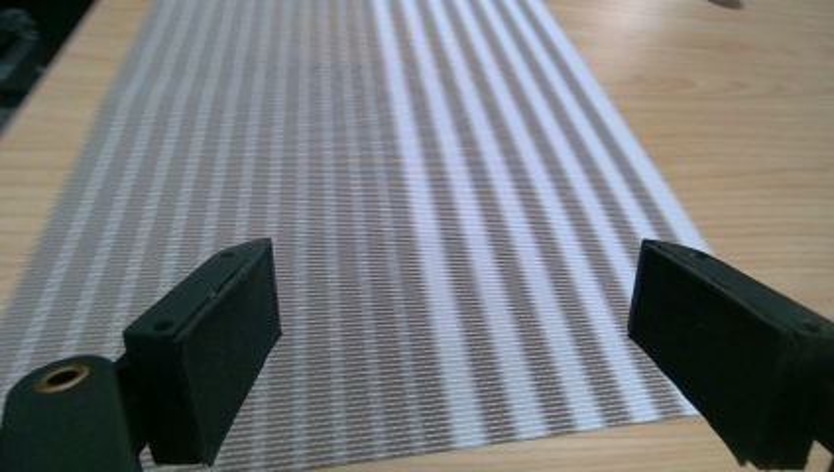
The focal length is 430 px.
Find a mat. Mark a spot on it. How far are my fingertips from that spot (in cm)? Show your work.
Where the fingertips would meet: pixel (453, 264), depth ≈ 11.4 cm
Mat: pixel (376, 197), depth ≈ 20.5 cm
Ahead = object depth - fingertip depth = 20.5 - 11.4 = 9.1 cm
Right of the fingertips ≈ -2.9 cm
Down from the fingertips ≈ -2.6 cm
Straight-line distance = √(ahead² + right² + down²) = √(9.1² + (-2.9)² + (-2.6)²) = 9.9 cm
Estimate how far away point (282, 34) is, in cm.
27.9
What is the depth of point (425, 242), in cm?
19.3
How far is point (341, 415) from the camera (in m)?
0.143
